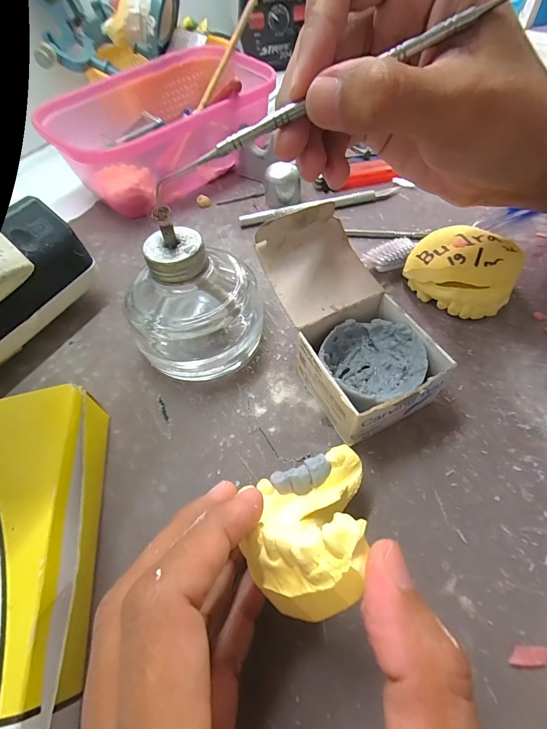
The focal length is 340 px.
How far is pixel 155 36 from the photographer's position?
0.330 metres

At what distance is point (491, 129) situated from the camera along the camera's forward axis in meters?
0.128

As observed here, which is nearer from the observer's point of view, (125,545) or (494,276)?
(125,545)

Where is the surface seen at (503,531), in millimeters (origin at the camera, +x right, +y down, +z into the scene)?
(98, 71, 146)

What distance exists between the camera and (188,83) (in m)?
0.352

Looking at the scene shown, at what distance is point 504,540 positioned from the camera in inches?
5.69

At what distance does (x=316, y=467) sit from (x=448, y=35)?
167 mm

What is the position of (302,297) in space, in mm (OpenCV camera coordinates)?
(15, -35, 179)

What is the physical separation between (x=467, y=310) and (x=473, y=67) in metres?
0.121

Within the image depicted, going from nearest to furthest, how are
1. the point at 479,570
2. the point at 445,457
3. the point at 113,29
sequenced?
the point at 479,570
the point at 445,457
the point at 113,29

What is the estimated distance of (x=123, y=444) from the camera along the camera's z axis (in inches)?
7.14

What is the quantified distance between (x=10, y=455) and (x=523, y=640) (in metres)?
0.213

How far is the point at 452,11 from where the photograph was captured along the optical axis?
120 millimetres

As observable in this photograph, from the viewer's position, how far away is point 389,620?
0.081m

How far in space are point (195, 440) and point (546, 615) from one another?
16.1 centimetres

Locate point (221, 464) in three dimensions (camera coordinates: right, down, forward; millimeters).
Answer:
(-26, 50, 172)

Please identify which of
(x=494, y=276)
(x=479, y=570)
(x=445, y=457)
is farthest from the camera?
(x=494, y=276)

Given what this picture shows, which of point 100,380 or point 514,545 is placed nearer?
point 514,545

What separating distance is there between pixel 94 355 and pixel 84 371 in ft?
0.039

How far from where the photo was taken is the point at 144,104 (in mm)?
340

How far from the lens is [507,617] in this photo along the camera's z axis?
130 millimetres
